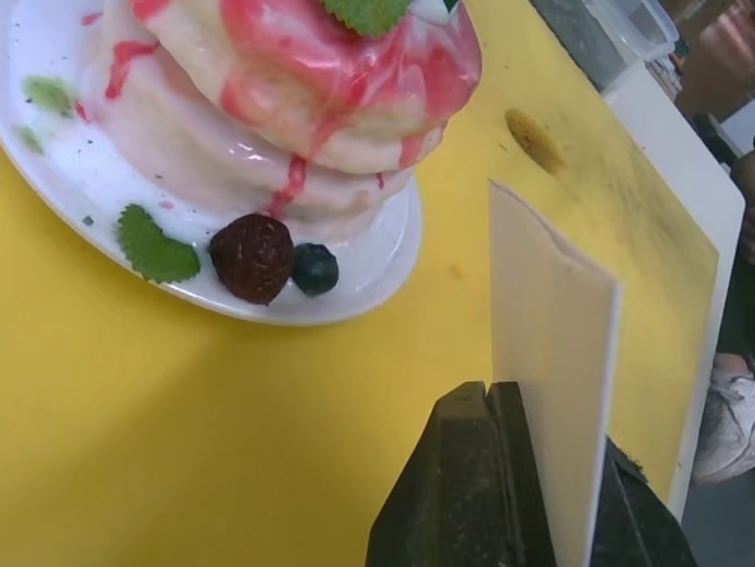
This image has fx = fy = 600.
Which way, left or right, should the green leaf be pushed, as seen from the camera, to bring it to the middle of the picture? right
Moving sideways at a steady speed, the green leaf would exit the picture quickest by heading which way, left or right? left
